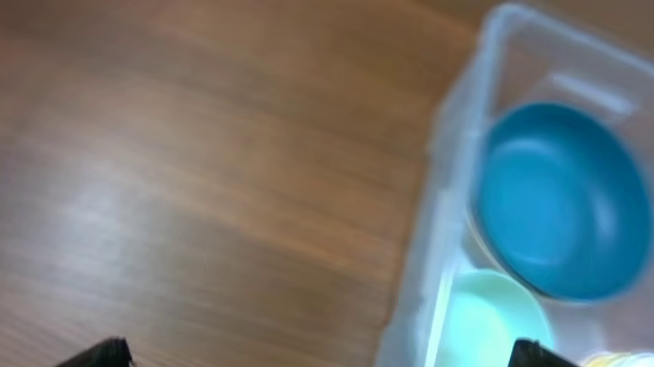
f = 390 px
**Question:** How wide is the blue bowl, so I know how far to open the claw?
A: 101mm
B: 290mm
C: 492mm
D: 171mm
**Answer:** D

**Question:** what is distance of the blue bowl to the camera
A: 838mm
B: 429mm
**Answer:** B

